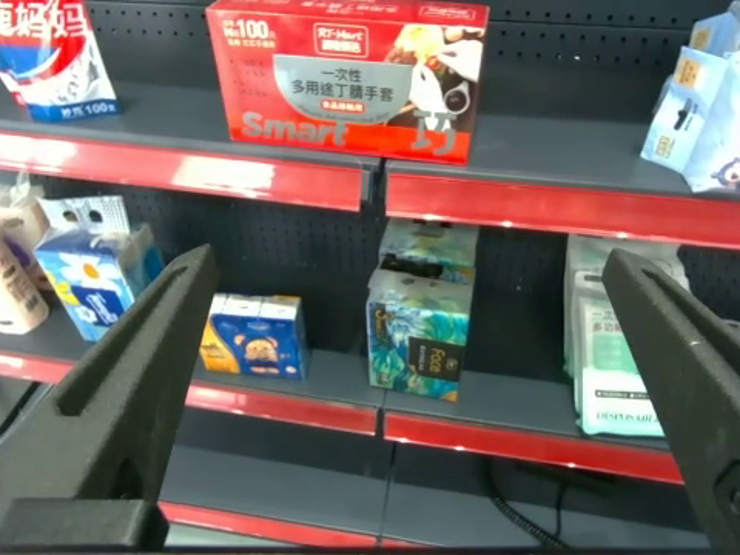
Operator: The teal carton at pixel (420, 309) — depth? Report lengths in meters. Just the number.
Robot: 0.627
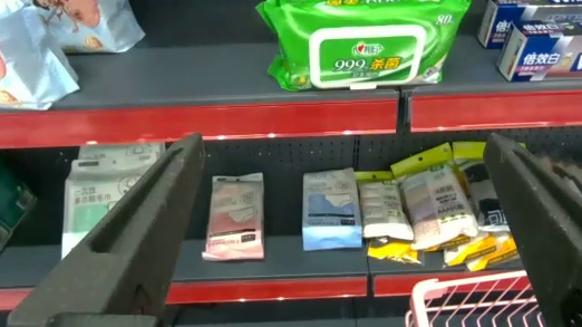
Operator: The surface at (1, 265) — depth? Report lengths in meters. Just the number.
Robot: 0.797
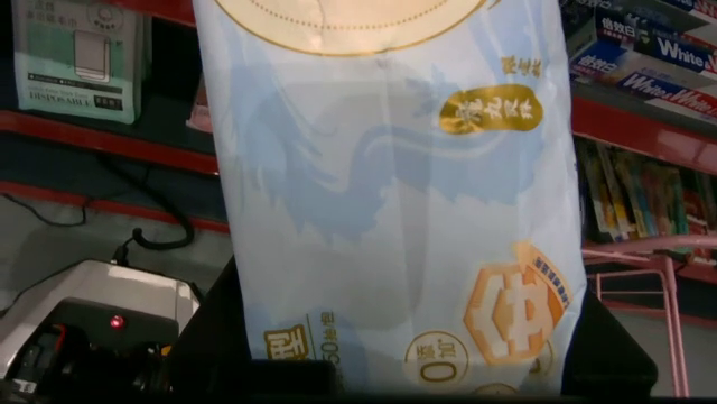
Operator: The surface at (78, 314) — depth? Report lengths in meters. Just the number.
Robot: 0.848
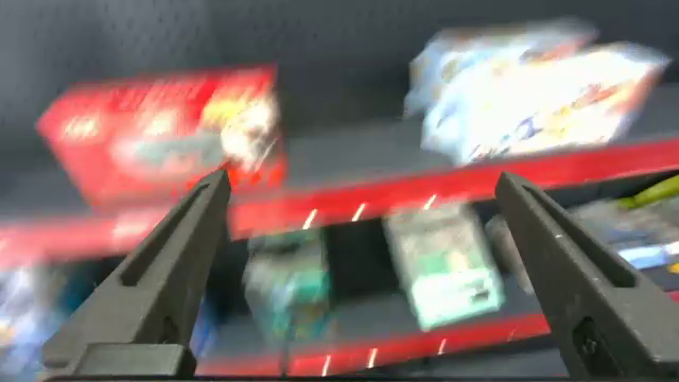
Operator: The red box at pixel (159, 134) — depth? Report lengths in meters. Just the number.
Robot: 0.380
